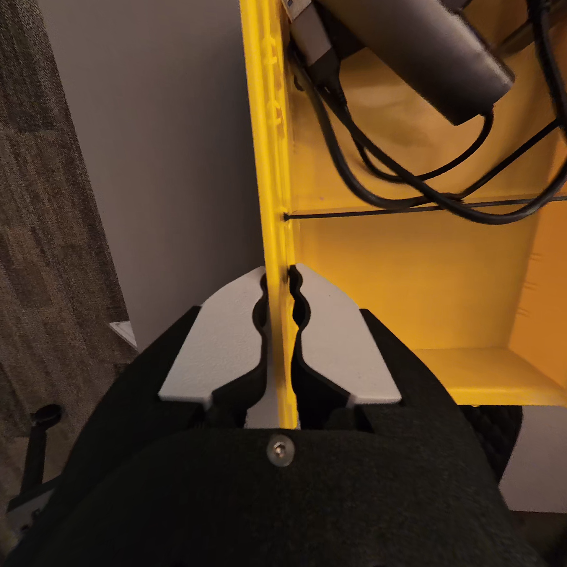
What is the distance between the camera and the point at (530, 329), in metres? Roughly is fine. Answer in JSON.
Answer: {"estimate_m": 0.19}
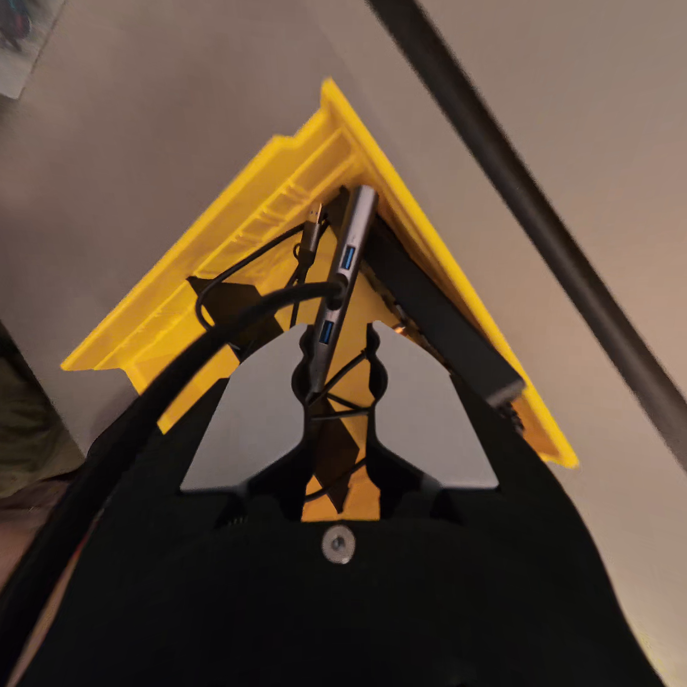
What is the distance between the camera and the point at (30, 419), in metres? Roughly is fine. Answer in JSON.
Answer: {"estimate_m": 0.46}
